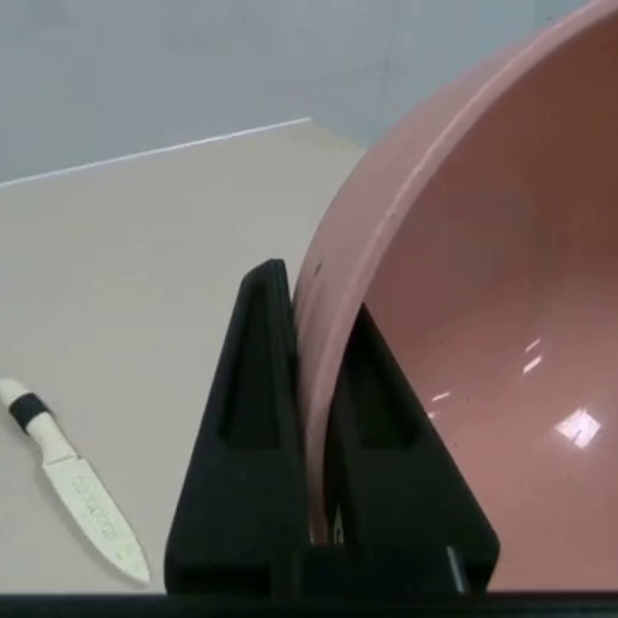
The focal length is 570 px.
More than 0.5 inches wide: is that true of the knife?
yes
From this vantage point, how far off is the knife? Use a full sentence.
The knife has a depth from the camera of 14.7 inches.
